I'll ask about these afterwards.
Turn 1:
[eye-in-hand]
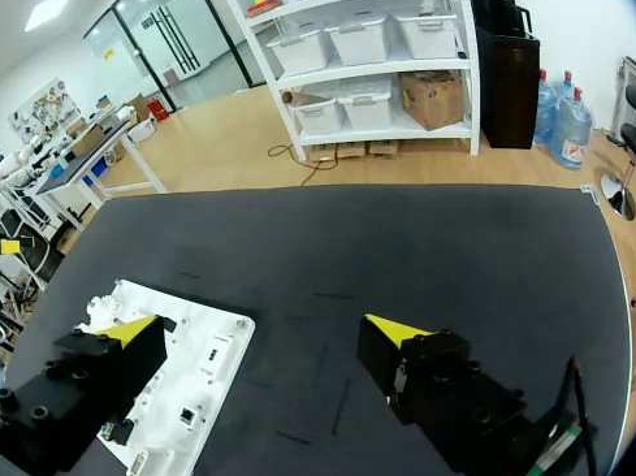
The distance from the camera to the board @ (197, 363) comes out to 27.6 centimetres.
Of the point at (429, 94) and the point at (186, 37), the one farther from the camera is the point at (186, 37).
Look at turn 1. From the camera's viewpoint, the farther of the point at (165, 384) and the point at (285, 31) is the point at (285, 31).
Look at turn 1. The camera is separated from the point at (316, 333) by 27.7 centimetres.
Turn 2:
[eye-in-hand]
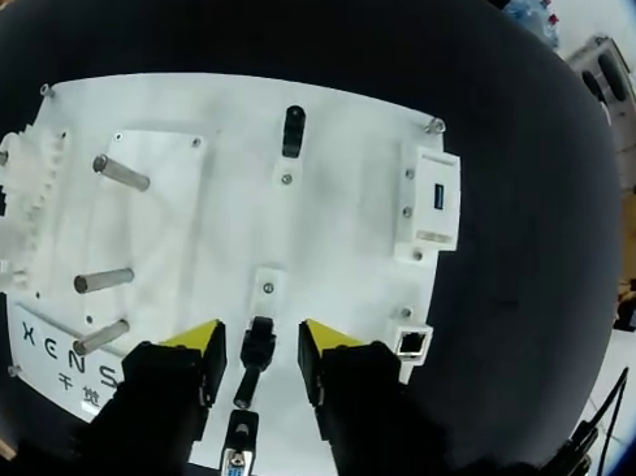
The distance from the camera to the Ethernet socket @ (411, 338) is 13.0 centimetres.
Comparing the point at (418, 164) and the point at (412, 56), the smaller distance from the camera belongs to the point at (418, 164).
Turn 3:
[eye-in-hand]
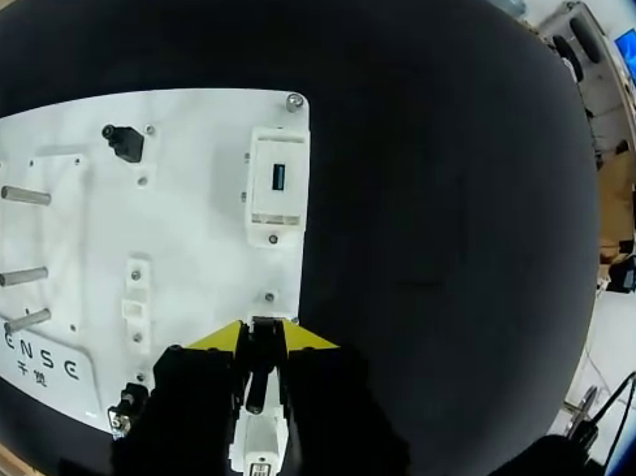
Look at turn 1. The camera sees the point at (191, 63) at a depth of 265.2 centimetres.
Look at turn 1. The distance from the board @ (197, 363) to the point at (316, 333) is 14.5 centimetres.
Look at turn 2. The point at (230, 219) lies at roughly 13.2 centimetres from the camera.
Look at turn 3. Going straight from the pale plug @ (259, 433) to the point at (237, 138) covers 15.7 centimetres.
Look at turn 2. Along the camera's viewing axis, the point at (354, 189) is 14.1 centimetres out.
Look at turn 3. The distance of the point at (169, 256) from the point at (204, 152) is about 6.1 centimetres.
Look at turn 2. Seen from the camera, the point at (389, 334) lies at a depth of 14.0 centimetres.
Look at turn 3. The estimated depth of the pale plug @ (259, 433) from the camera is 10.8 centimetres.
